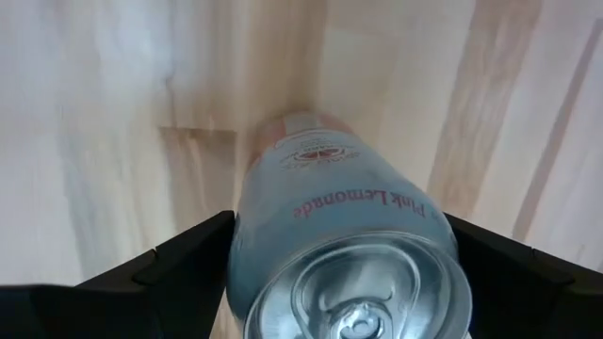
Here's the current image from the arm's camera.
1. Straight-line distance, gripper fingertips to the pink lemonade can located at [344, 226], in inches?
Right now, the pink lemonade can located at [344, 226] is 1.6 inches from the gripper tips.
